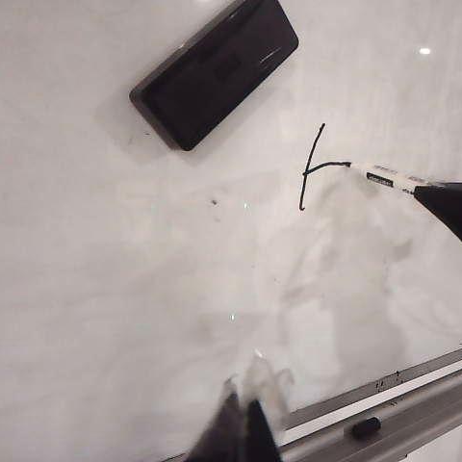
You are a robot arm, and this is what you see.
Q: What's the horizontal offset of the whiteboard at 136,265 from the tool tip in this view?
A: Left: 10.1 cm
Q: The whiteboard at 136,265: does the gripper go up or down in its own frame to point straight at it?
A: Down
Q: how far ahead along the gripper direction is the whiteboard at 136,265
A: 20.5 cm
